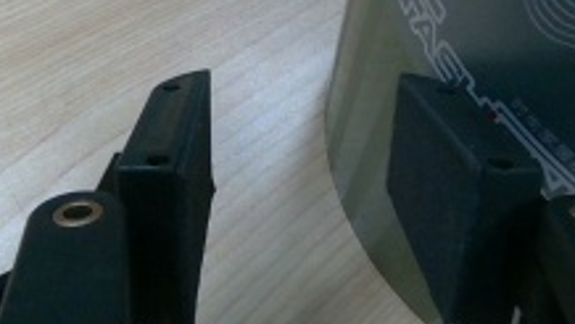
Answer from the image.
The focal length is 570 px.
Input: Is the separation between point column 225, row 48 and the camera under 340 mm? Yes or no?
Output: yes
Input: Is the separation between point column 468, row 312 and the camera under 200 mm? Yes or no?
Output: yes
Input: Is the separation between point column 367, row 167 and the camera under 70 mm? Yes or no?
Output: no
Input: Is the separation between point column 497, row 130 and the camera under 44 mm? Yes or no?
Output: no
Input: Is the separation between point column 568, row 188 and the camera under 210 mm? Yes or no?
Output: yes
Input: Is the separation between point column 143, row 19 and the camera under 100 mm? Yes or no?
Output: no
Input: What distance is there between point column 143, row 19 and point column 14, row 133? Tell me briefly.
Output: Around 59 mm.
